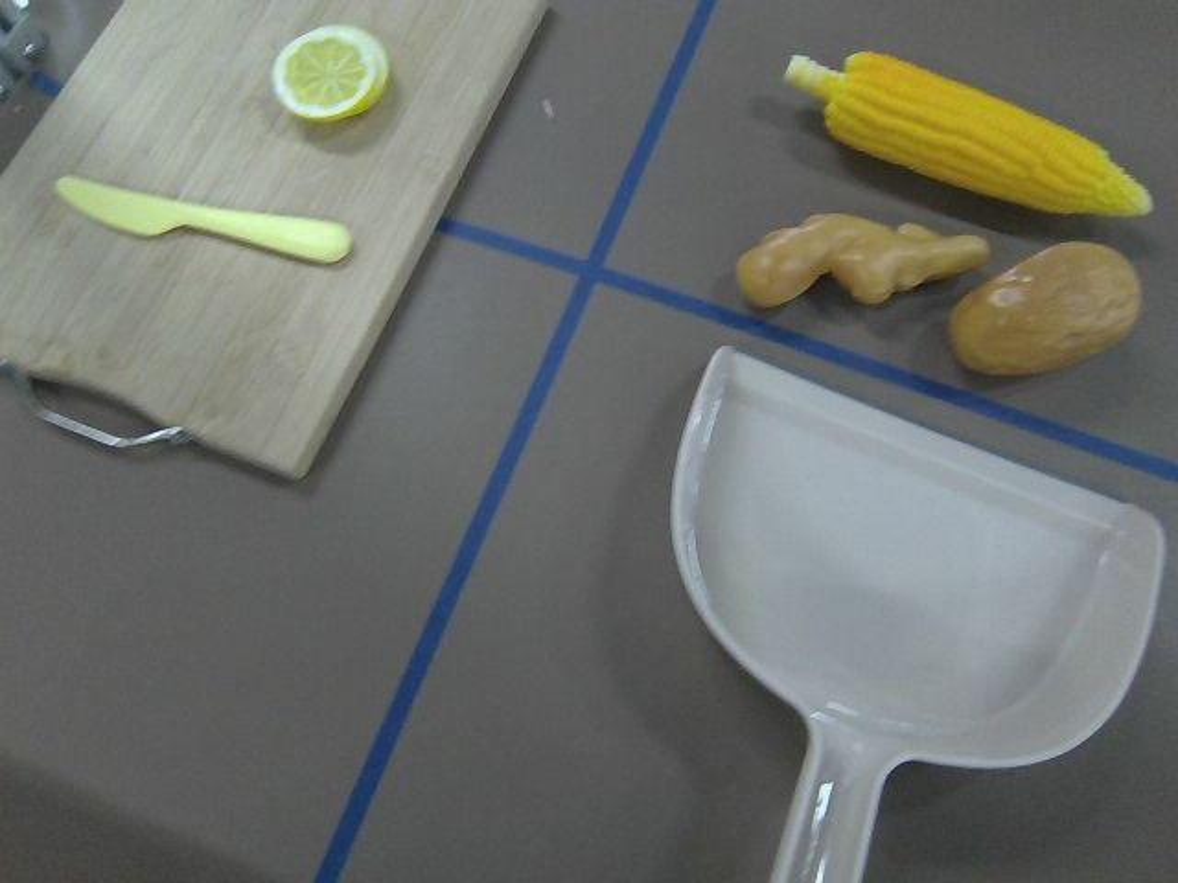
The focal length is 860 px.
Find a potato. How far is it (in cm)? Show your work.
Pixel: (1064, 304)
Edge pixels: (1021, 263), (1070, 362)
Span in pixels = √((1070 - 1021)² + (362 - 263)²) = 110 px
Real span ≈ 5.5 cm
Depth = focal length × real span / span in pixels = 860 × 5.5 / 110 = 43.0 cm
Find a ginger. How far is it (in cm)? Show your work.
Pixel: (877, 262)
Edge pixels: (738, 261), (987, 256)
Span in pixels = √((987 - 738)² + (261 - 256)²) = 249 px
Real span ≈ 13.3 cm
Depth = focal length × real span / span in pixels = 860 × 13.3 / 249 = 45.9 cm
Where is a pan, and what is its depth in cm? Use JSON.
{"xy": [947, 602], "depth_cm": 42.3}
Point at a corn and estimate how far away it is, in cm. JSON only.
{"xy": [897, 111], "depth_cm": 46.2}
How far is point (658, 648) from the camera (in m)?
0.42
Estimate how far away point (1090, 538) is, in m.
0.43
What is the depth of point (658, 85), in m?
0.52
